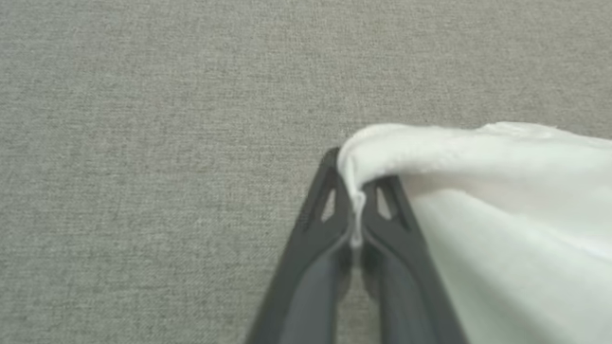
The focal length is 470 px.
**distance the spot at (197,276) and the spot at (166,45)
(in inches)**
4.6in.

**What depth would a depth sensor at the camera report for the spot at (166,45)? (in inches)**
8.7in.

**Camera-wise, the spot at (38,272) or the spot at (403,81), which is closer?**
The spot at (38,272).

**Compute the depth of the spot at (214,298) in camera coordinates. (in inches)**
6.2in.

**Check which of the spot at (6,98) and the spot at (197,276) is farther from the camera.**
The spot at (6,98).

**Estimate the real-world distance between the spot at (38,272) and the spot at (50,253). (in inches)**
0.3in.

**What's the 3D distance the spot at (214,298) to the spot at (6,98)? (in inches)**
5.0in.

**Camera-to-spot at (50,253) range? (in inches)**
6.4in.

